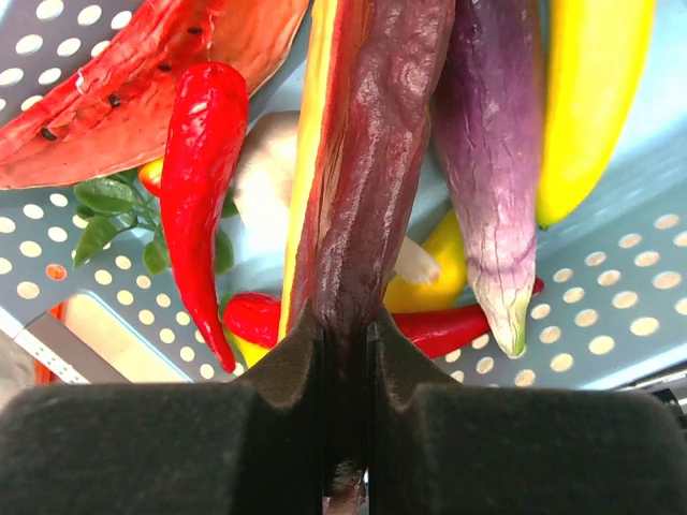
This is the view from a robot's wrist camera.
> In this picture, how far from the camera is the point at column 339, row 476 in meters? Answer in JSON.
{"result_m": 0.105}
> Estimate the distance from the camera to the maroon slice at column 365, row 140. [meters] Answer in JSON.
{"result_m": 0.103}
> From where this photo was taken, how far away is the point at column 658, row 170 in meters? Answer in JSON.
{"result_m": 0.180}
> Depth check: which is nearer the camera, the point at column 191, row 249 or the point at column 239, row 450? Answer in JSON.
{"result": "point at column 239, row 450"}
> Range to the point at column 615, row 49 in meters? Answer in JSON.
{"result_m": 0.136}
> depth from camera for the point at column 15, row 155
[meters] Answer in JSON.
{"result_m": 0.148}
